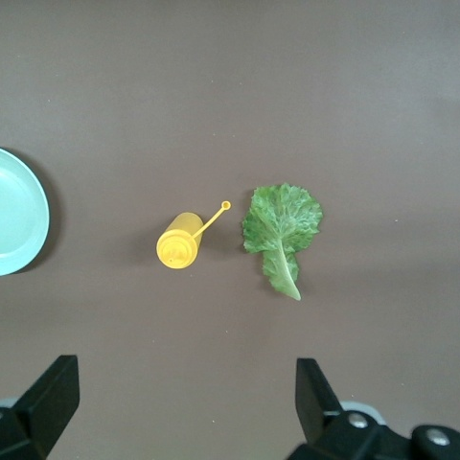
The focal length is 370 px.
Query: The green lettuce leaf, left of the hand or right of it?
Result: right
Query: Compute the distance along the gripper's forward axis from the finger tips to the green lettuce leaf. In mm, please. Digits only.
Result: 388
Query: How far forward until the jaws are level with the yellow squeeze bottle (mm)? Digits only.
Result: 260
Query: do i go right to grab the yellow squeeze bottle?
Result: No
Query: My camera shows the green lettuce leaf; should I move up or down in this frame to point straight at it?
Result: up
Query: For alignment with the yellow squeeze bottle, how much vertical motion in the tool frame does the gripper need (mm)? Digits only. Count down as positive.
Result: -18
